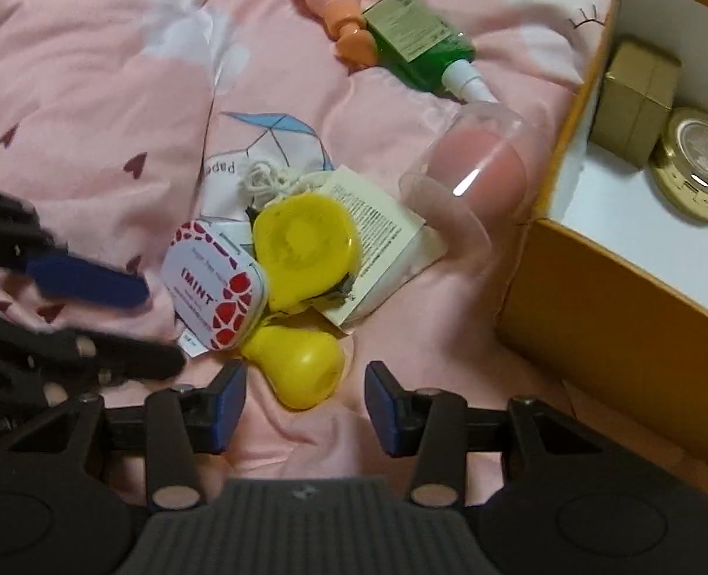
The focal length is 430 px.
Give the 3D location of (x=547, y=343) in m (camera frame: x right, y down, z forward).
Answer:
(0.087, 0.026, 0.183)

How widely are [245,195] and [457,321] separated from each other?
0.138m

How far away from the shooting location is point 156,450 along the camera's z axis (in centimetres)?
6.7

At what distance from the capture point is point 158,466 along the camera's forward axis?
0.202 ft

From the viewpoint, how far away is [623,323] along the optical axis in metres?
0.129

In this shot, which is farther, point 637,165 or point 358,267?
point 637,165

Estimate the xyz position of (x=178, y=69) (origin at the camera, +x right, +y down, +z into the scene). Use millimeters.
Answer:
(-106, -134, 232)

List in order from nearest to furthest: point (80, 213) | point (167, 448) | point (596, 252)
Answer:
point (167, 448), point (596, 252), point (80, 213)

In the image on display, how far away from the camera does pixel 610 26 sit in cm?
15.9

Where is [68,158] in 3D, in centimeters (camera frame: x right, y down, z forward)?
(-14.2, -6.4, 17.9)

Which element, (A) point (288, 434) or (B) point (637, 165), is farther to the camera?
(B) point (637, 165)

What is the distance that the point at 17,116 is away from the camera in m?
0.172

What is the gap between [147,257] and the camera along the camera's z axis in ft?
0.670

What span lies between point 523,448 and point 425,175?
0.556ft

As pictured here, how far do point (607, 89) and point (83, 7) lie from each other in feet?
1.087

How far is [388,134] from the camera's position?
0.257 meters

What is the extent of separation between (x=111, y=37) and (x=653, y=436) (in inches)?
15.24

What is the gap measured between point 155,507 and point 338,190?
0.198 meters

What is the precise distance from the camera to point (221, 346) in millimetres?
200

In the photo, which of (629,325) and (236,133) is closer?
(629,325)

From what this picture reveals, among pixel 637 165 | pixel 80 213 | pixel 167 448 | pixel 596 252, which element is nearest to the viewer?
pixel 167 448

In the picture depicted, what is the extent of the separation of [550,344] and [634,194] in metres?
0.138

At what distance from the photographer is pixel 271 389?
0.203 m
